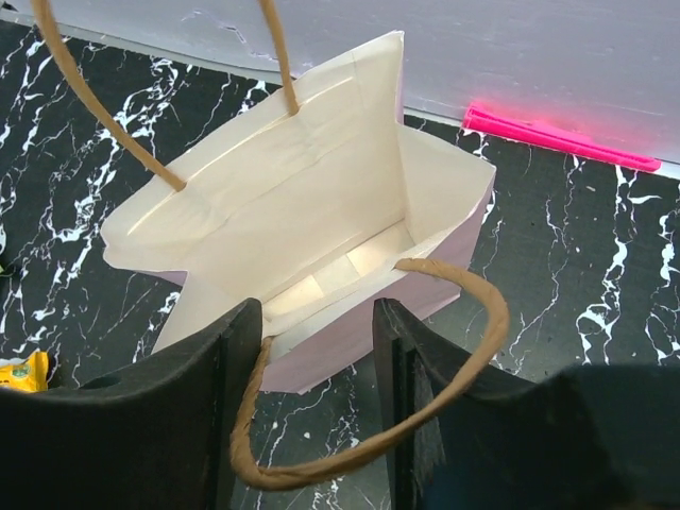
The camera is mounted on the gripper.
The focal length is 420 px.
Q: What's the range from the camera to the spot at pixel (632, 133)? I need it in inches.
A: 12.9 inches
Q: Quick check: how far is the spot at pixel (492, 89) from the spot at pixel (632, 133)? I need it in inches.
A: 4.5 inches
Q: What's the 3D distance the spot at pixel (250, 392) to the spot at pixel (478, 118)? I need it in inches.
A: 12.6 inches
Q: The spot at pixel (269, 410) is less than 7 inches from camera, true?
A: Nope
